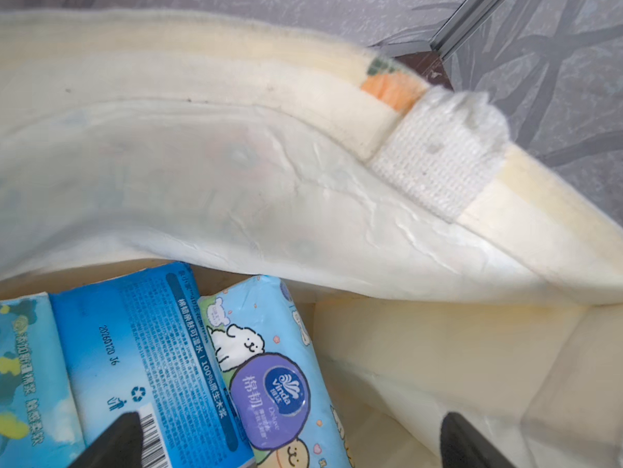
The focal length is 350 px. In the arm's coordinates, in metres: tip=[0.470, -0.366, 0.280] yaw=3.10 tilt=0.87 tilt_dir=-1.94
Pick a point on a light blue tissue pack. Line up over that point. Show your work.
Light blue tissue pack: at (257, 335)
Going straight down, the gripper lands at: (217, 396)
Error right in the image ≈ 0.021 m
Error up in the image ≈ 0.034 m
Image right, in the arm's axes = (cos(yaw), sin(yaw)) = (cos(3.10), sin(3.10)) = (-0.999, 0.042)
Image up, in the arm's axes = (-sin(yaw), cos(yaw)) = (-0.042, -0.999)
Move = error right × image right + error up × image up = 0.021 × (-0.999, 0.042) + 0.034 × (-0.042, -0.999) = (-0.022, -0.033) m
Target = tip + move = (0.470, -0.366) + (-0.022, -0.033) = (0.448, -0.399) m
Distance to move = √((-0.022)² + (-0.033)²) = 0.040 m
Lined up already (within 0.02 m)? 0.040 ≥ 0.02, so no
